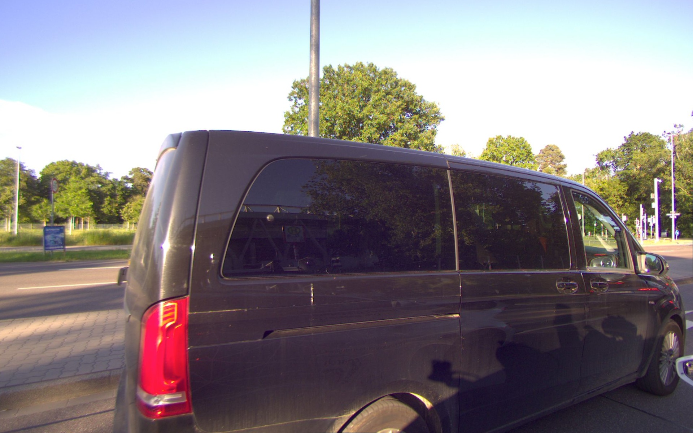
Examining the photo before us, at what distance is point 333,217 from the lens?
1.59 meters

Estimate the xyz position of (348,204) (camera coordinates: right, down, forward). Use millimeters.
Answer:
(-1, -63, 1610)

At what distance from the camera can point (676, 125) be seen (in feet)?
175

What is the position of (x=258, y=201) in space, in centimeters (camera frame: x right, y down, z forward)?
(-36, -7, 139)

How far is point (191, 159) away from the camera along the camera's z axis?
4.21ft

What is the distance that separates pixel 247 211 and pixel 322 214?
0.37 m

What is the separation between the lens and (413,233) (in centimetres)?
178

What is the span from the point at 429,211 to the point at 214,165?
1.05 metres

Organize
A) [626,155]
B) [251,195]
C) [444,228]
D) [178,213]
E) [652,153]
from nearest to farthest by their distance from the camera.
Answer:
[178,213], [251,195], [444,228], [652,153], [626,155]

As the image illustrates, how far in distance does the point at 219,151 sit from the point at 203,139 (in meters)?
0.07

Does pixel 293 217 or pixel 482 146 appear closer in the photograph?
pixel 293 217

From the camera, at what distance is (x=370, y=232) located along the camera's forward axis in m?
1.66

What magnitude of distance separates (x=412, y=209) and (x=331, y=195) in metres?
0.39

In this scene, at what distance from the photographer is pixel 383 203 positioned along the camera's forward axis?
1.73m

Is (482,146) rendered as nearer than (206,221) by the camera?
No

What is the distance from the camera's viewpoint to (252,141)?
1.44 meters

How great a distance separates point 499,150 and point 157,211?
8415cm

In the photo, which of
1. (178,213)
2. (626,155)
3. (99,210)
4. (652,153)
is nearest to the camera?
(99,210)

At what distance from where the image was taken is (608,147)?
79017mm

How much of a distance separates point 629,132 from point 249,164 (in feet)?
324

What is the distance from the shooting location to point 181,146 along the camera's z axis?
50.3 inches

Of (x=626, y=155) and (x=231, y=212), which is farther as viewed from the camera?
(x=626, y=155)

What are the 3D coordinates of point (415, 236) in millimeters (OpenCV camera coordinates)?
(330, 85, 1754)
